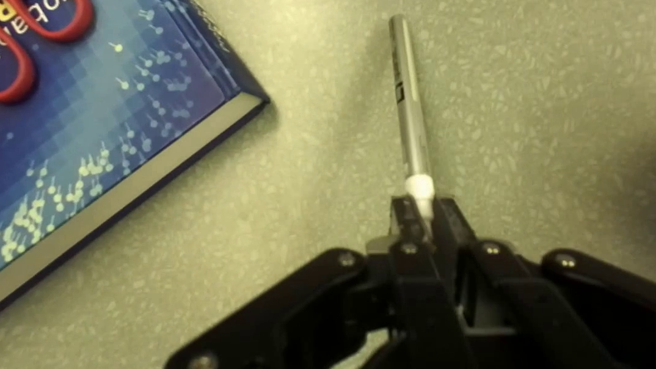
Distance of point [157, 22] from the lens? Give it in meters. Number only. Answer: 0.214
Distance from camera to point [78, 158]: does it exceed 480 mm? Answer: no
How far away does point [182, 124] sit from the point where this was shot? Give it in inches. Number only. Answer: 8.1
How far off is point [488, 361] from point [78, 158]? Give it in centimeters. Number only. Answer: 19.9
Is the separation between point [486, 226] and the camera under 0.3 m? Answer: yes
